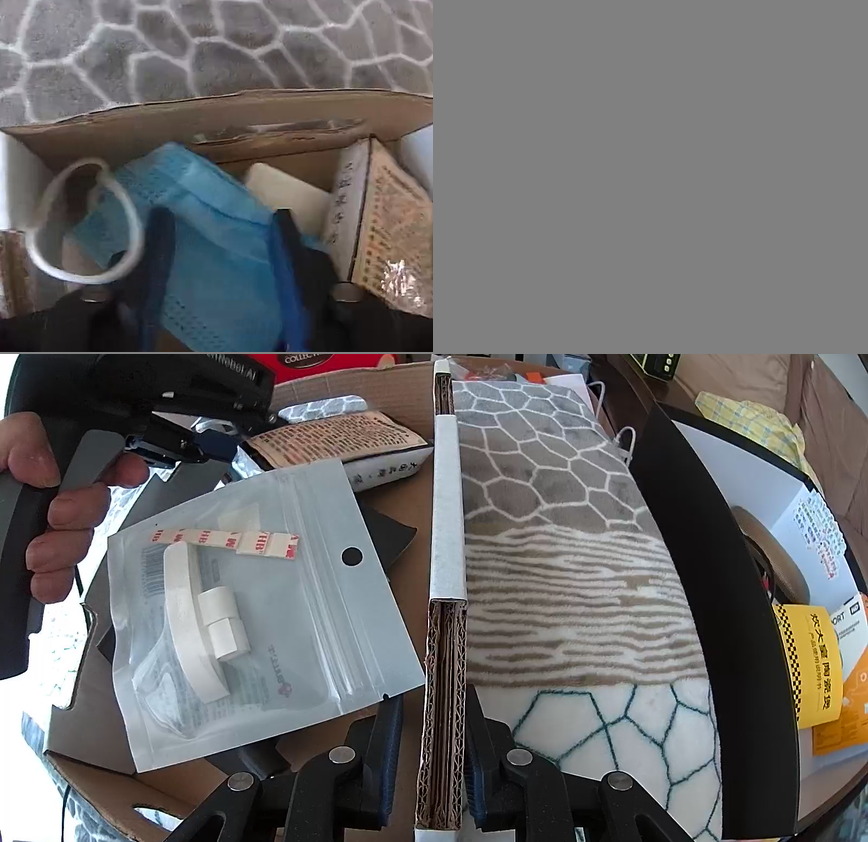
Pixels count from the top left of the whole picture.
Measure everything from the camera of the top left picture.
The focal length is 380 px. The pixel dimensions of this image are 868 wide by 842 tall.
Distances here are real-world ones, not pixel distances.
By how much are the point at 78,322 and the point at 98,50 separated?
0.116 m

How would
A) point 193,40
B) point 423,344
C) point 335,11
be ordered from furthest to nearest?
point 335,11
point 193,40
point 423,344

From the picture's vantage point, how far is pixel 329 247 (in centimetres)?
12.7

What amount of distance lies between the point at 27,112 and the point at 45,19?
4.4 centimetres

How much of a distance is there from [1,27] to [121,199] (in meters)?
0.103

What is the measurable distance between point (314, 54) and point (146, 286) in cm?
14.2

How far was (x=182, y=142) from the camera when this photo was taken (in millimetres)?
113

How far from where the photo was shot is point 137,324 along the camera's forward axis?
0.077 m

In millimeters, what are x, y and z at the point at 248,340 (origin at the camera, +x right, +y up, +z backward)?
(9, -49, -107)

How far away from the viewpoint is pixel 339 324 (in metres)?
0.078

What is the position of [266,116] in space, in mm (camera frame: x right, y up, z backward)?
(14, 17, -108)

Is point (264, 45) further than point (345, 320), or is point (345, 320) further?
point (264, 45)

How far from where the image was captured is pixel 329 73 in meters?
0.180

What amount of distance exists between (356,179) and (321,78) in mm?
66

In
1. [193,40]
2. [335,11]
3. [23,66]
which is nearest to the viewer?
[23,66]

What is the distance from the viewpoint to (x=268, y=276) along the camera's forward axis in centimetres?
11.1

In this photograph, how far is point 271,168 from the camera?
0.140 m

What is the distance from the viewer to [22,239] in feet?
0.280

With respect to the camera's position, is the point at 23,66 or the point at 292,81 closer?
the point at 23,66

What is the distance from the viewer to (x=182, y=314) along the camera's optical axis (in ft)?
0.346

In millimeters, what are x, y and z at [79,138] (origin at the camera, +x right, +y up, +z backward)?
(-34, 9, -91)

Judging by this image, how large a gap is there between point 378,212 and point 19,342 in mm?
117

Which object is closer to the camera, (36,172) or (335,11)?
(36,172)
